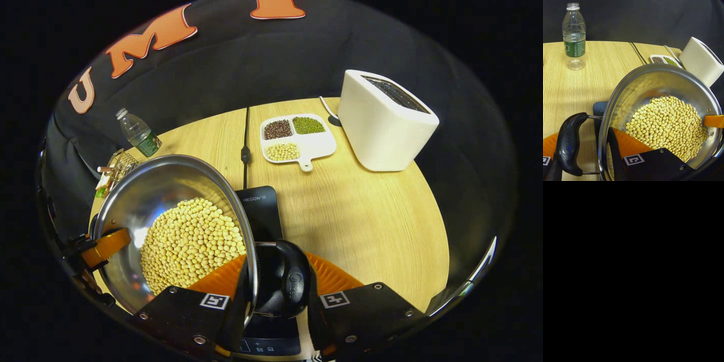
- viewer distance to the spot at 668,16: 0.453 m
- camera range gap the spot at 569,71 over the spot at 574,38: 0.065 m
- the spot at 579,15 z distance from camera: 0.169 m
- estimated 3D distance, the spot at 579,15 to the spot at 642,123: 0.282 m
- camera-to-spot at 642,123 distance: 0.195 m
